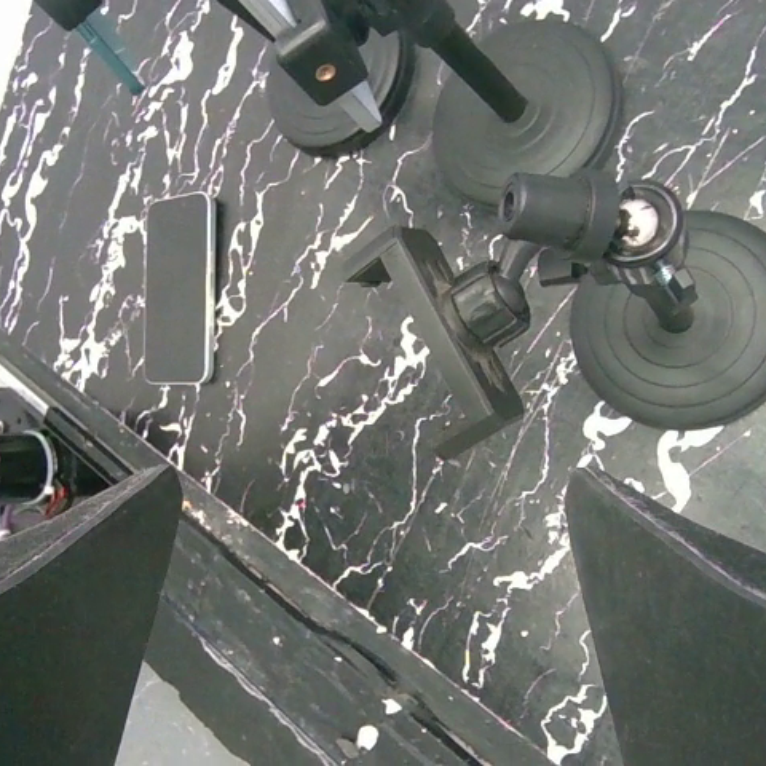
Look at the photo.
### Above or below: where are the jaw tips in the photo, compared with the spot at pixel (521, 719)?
above

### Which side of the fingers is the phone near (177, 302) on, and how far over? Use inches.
left 6.2 in

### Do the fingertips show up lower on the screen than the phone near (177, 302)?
yes

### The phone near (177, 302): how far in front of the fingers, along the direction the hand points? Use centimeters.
around 32.3 cm

